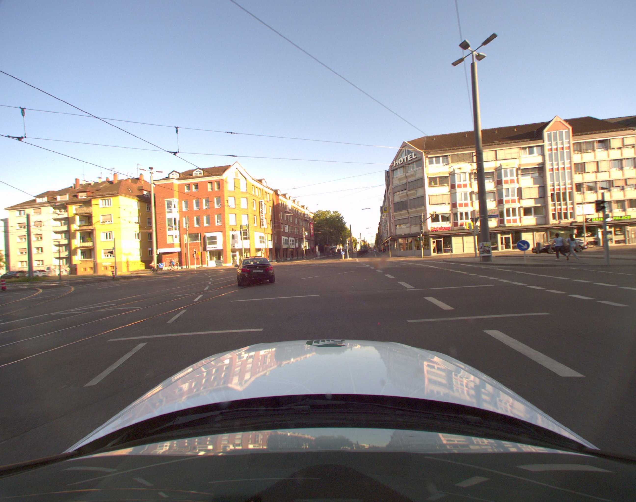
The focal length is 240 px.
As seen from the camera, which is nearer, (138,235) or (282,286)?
(282,286)

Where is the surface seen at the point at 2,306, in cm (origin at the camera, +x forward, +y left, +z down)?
(1063, 1428, 251)

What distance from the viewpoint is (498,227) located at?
1423 inches

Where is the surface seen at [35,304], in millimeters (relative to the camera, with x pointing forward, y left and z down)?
(10713, 12932, 2427)

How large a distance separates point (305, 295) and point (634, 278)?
11388mm

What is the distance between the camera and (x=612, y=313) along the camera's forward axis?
4.78m

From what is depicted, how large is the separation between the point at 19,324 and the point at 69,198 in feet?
216

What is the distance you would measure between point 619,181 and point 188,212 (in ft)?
228

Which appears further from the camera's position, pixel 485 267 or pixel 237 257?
pixel 237 257

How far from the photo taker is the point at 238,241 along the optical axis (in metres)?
45.0

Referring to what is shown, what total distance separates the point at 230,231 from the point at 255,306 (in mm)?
40603

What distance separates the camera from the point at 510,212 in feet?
130

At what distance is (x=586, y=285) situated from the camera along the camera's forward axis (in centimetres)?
742

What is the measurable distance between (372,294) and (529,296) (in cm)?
425

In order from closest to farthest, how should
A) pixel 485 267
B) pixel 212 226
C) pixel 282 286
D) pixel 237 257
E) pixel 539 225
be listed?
pixel 282 286, pixel 485 267, pixel 539 225, pixel 212 226, pixel 237 257

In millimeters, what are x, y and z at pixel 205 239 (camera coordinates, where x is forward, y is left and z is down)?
(45074, 22186, -1948)

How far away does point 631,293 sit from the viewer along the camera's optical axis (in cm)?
630

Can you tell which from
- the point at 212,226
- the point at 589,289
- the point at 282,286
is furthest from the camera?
the point at 212,226

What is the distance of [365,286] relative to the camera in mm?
9739

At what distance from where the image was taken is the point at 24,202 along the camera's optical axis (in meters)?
62.5

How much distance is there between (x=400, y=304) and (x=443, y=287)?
2.87 meters

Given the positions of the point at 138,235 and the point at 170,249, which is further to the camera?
the point at 138,235

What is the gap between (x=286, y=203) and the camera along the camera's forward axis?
66.8 metres
